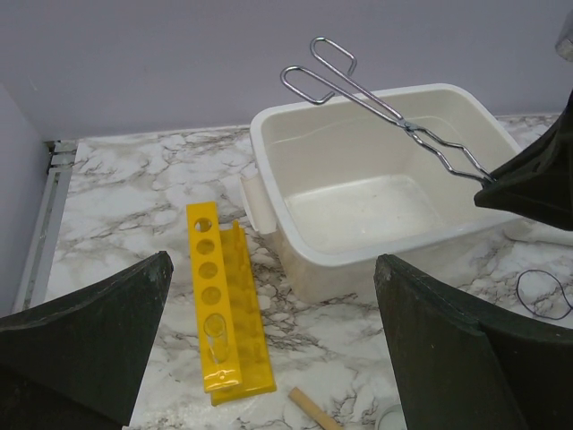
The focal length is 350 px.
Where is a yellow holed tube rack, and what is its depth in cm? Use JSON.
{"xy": [235, 363], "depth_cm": 36.1}
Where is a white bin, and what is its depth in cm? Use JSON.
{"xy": [345, 193], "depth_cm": 60.1}
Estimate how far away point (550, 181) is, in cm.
24.9
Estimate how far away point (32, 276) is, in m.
0.501
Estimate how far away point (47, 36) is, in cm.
48.6
